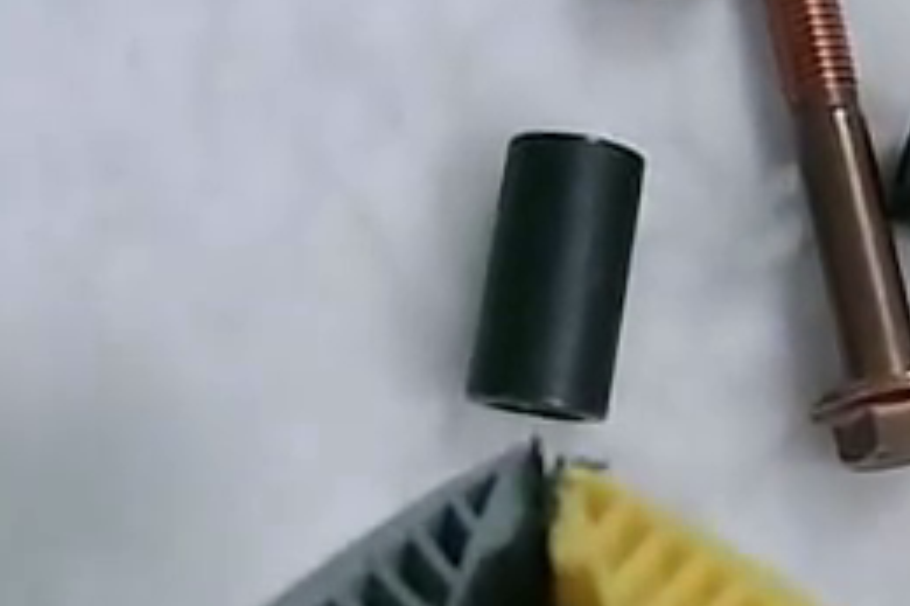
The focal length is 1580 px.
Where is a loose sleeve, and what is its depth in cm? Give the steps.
Location: (554, 274)
Edges: (535, 413), (579, 133)
Size in pixels = √((579 - 535)² + (413 - 133)²) = 283 px
Actual size ≈ 3.5 cm
Distance = focal length · actual size / size in pixels = 1580 · 3.5 / 283 = 19.5 cm
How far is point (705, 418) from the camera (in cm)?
20.3
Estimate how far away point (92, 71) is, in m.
0.21
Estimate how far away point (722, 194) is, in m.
0.21
